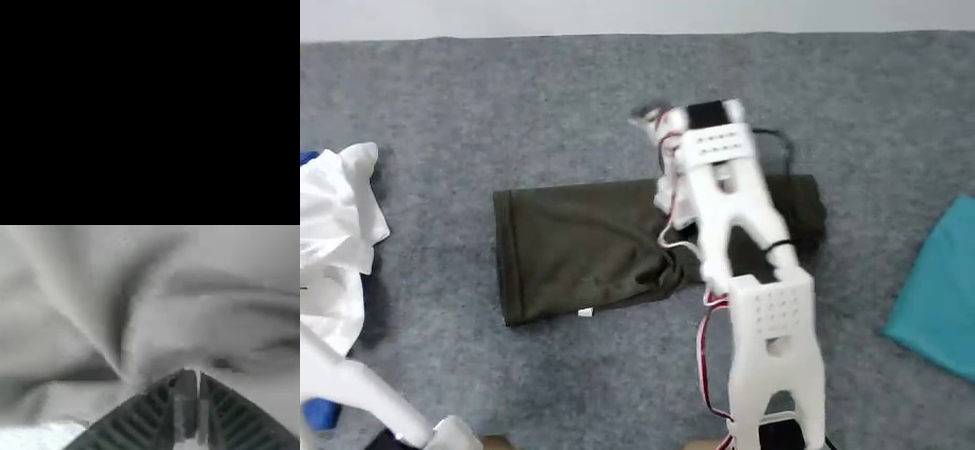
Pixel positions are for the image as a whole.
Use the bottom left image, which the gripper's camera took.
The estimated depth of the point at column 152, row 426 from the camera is 11.0 centimeters.
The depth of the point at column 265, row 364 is 14.0 centimeters.
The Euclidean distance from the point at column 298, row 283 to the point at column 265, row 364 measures 2.9 centimeters.
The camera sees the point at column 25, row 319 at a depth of 15.0 centimeters.
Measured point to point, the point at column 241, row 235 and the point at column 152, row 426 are 5.6 centimeters apart.
